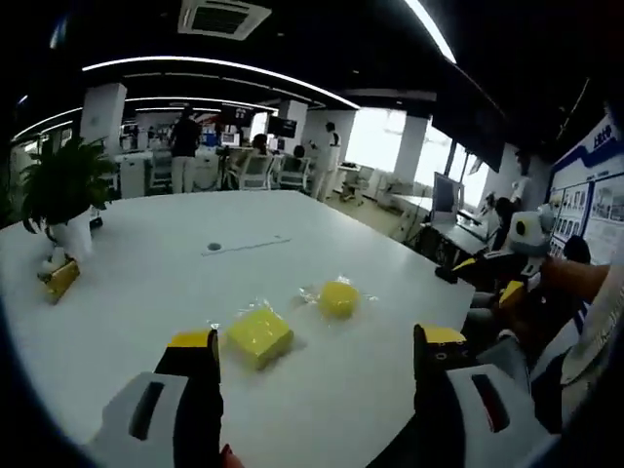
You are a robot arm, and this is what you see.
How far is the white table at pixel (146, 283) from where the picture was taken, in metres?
Estimated at 0.330 metres.
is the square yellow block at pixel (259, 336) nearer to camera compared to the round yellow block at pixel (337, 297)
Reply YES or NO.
YES.
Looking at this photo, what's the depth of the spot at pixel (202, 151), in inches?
Depth: 109.4 inches.
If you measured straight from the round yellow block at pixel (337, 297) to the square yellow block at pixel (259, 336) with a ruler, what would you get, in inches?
Roughly 7.2 inches.
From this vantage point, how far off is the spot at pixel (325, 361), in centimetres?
That's 29.6 centimetres.
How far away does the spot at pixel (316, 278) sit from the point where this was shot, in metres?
The camera is 0.514 metres from the spot at pixel (316, 278).
